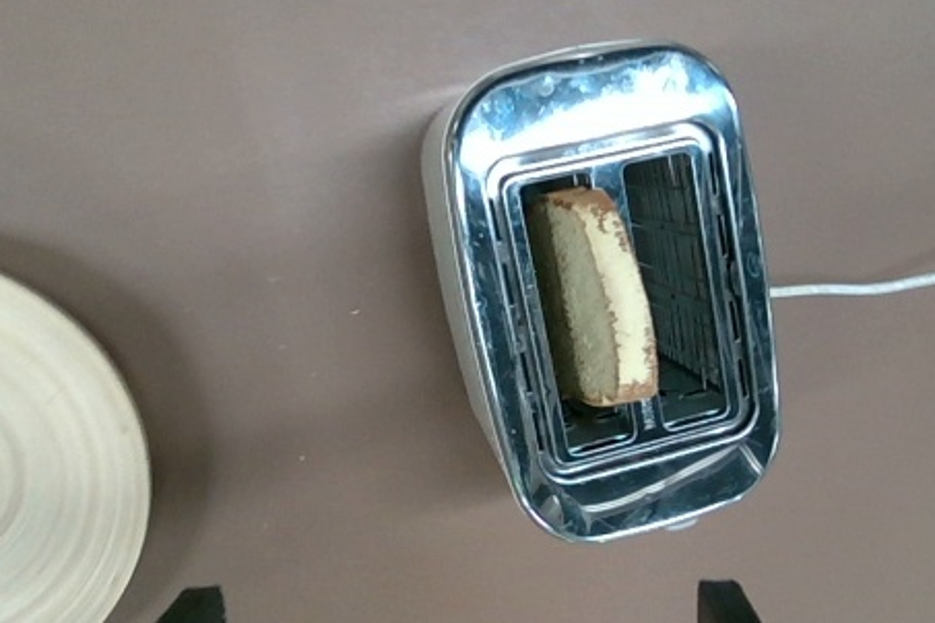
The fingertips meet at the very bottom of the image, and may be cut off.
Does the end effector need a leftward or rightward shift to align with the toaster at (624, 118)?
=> right
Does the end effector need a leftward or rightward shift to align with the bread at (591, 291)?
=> right
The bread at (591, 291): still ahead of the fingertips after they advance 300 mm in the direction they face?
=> no
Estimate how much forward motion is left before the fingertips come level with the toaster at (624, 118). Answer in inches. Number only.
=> 9.2
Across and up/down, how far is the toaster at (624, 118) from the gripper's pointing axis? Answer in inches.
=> right 2.5, up 4.9
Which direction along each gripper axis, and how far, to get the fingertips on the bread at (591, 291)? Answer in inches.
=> right 1.8, up 1.7, forward 8.2
